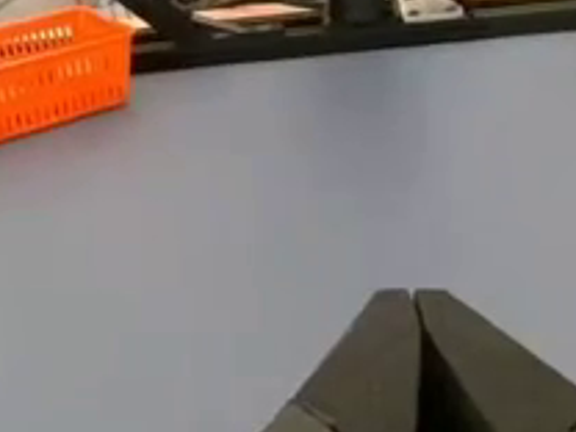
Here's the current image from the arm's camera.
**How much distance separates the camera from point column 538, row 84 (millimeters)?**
606 mm

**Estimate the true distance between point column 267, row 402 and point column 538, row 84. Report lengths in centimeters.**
35.0 cm

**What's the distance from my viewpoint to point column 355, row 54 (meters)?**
0.710 m

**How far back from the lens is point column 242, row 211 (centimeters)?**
49.5 cm

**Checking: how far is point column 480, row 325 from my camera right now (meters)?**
0.092 m

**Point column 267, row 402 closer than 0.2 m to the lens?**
no

